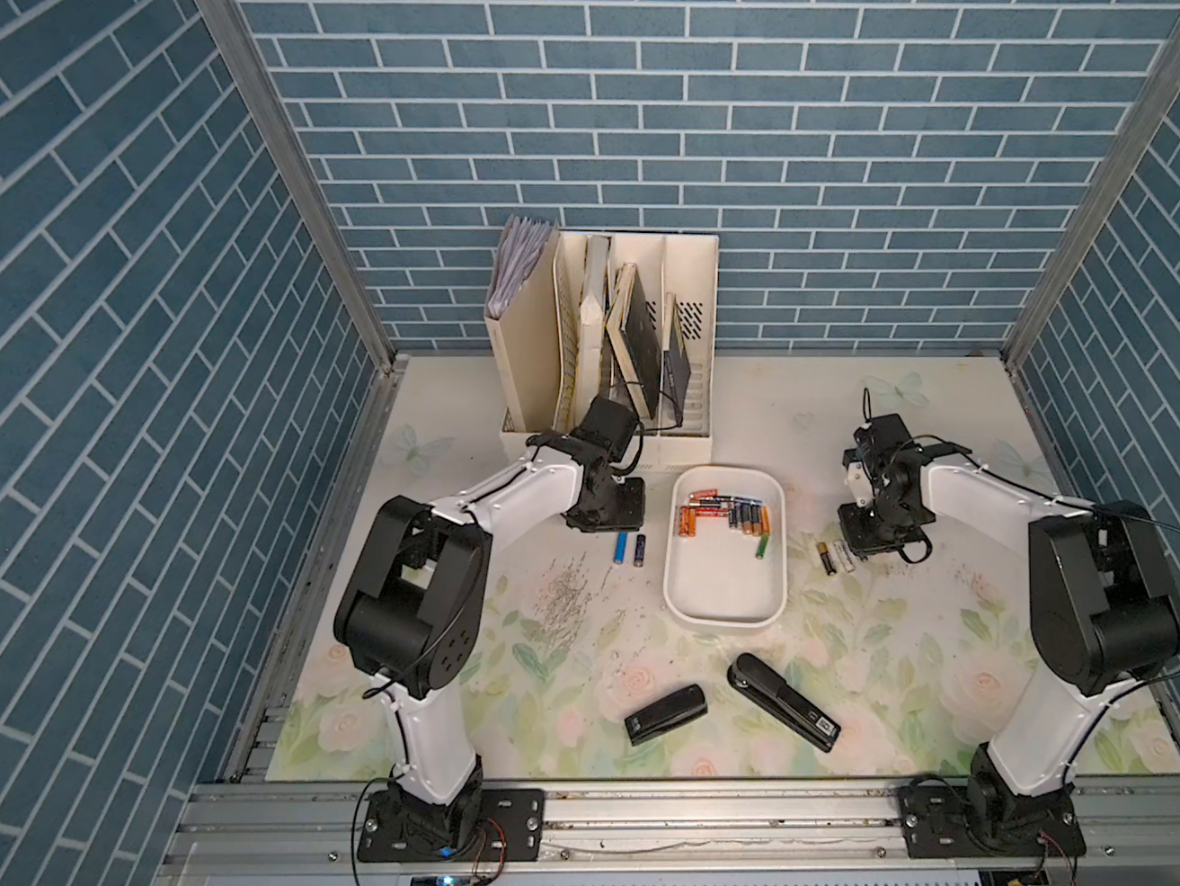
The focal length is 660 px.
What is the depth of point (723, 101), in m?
0.91
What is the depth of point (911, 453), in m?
0.73
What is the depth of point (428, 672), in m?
0.49
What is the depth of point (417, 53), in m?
0.86
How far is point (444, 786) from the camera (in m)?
0.62
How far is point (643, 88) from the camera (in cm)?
89.3
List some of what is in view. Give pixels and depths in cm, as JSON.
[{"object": "small black stapler", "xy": [660, 717], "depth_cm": 79.5}, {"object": "black framed tablet board", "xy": [632, 309], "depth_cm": 99.5}, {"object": "large black stapler", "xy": [787, 703], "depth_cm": 80.8}, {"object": "beige file organizer rack", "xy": [627, 321], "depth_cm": 97.4}, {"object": "dark small notebook", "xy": [678, 365], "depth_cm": 116.9}, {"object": "white plastic storage tray", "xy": [730, 586], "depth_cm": 94.6}]
